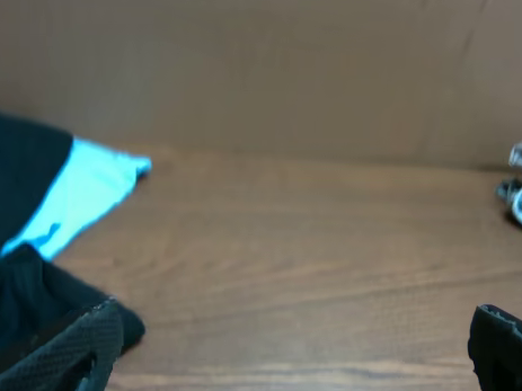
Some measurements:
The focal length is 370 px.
1. How far is the black garment at (x=2, y=299) from the end of the gripper fingers in centimeters?
30 cm
